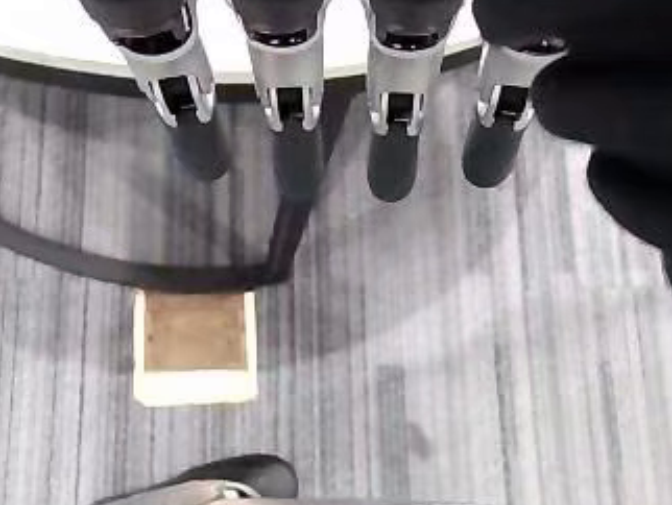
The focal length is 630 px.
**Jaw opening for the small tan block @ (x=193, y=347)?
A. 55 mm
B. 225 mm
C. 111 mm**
C

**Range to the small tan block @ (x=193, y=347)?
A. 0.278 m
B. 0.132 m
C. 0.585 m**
C

